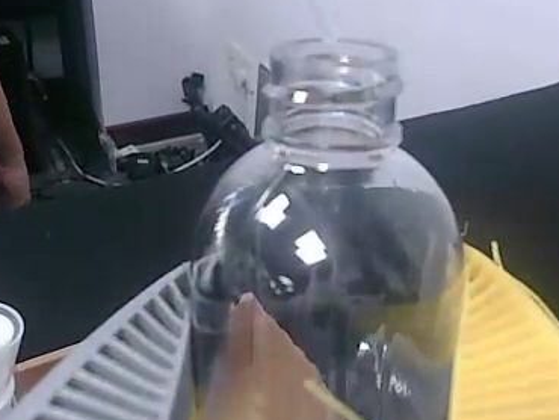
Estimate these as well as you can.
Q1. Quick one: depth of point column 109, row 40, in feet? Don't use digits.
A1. six feet

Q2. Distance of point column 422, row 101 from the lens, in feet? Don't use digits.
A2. four feet

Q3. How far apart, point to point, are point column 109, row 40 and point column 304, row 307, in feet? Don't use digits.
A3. six feet

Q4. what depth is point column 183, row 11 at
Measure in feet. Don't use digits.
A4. six feet

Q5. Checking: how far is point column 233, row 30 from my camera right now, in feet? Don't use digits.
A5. five feet

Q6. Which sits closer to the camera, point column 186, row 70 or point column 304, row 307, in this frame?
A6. point column 304, row 307

